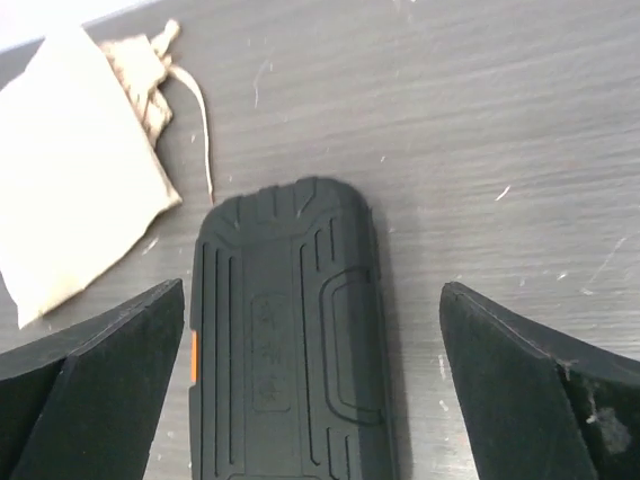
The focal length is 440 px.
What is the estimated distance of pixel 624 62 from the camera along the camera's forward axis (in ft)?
1.051

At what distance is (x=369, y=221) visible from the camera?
1.066 feet

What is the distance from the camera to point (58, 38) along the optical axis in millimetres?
483

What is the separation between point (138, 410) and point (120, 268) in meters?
0.394

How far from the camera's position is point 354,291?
296mm

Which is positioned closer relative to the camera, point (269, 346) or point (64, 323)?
point (269, 346)

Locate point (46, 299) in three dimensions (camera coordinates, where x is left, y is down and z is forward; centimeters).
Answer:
(29.4, 6.4, 46.9)

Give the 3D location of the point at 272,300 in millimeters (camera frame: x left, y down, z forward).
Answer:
(34, 43, 313)

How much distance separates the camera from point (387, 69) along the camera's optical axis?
399mm

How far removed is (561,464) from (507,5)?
0.392m

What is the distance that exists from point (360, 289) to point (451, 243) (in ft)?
0.290

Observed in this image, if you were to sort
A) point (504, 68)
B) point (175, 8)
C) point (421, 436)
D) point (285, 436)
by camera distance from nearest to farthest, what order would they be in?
point (285, 436) < point (421, 436) < point (504, 68) < point (175, 8)

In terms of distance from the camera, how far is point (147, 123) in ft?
1.577

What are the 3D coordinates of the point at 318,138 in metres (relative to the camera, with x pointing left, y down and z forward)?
(0.002, -0.094, 0.410)

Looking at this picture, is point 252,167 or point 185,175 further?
point 185,175

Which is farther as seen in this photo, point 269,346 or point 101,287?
point 101,287

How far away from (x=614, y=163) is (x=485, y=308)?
0.853ft

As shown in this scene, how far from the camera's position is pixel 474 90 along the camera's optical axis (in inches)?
14.21

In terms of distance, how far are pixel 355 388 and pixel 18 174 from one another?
482mm

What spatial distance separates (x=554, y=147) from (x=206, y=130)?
1.081ft

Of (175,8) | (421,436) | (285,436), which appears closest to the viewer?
(285,436)

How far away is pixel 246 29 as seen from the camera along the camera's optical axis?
482mm

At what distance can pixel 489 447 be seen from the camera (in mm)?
109
